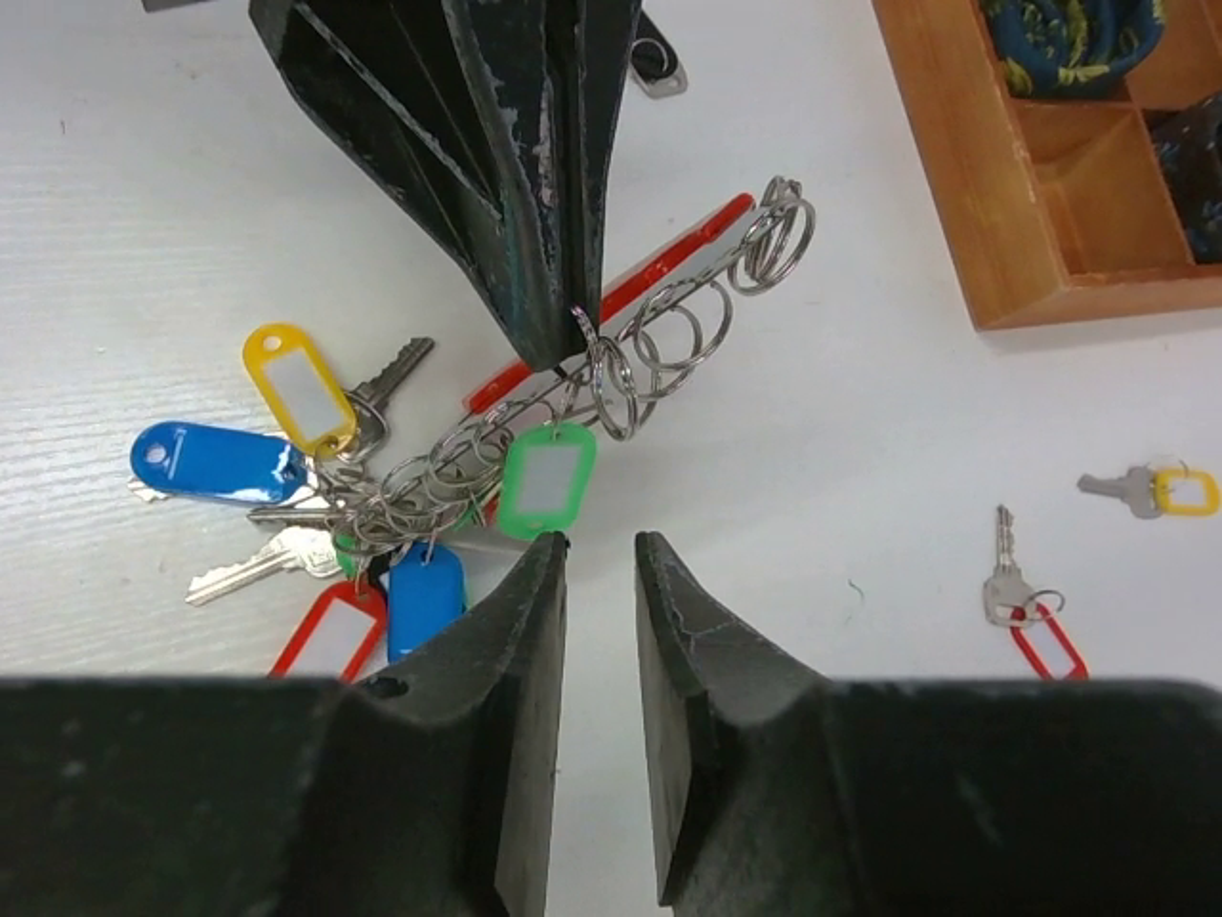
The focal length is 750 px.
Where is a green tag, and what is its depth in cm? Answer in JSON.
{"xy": [548, 463], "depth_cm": 17.3}
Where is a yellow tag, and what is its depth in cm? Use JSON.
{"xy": [291, 373], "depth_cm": 23.8}
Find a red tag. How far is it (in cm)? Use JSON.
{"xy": [340, 631], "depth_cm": 22.7}
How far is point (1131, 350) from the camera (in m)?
0.38
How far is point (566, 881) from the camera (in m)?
0.24
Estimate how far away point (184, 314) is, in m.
0.23
